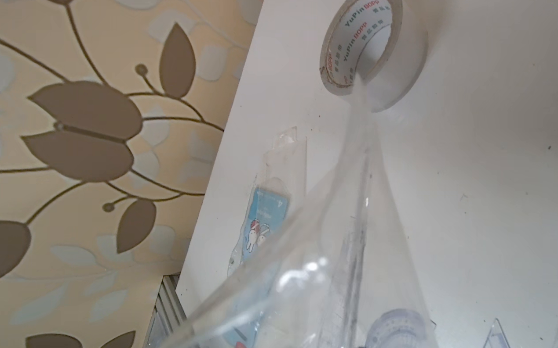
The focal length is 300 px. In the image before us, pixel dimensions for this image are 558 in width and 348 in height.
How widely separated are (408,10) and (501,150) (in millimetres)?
131

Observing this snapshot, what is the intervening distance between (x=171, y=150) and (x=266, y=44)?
264 millimetres

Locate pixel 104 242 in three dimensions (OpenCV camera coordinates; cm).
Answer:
(-32.1, 12.4, 60.5)

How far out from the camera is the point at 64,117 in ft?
1.711

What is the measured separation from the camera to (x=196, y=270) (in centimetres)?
56.6

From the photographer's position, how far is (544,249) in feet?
0.534

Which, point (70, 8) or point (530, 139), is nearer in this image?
point (530, 139)

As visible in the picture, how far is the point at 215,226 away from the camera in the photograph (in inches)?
21.11

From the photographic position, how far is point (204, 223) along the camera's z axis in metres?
0.574

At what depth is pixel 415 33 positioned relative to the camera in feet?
0.812

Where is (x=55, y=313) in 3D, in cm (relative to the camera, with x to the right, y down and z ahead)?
(-41.0, 24.7, 60.3)

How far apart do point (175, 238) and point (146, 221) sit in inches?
2.86

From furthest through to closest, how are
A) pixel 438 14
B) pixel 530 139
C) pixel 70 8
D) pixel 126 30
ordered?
1. pixel 126 30
2. pixel 70 8
3. pixel 438 14
4. pixel 530 139

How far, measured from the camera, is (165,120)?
1.946ft

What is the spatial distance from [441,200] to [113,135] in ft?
1.751

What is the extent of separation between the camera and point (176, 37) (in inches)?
22.13

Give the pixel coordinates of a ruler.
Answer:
(348,292)
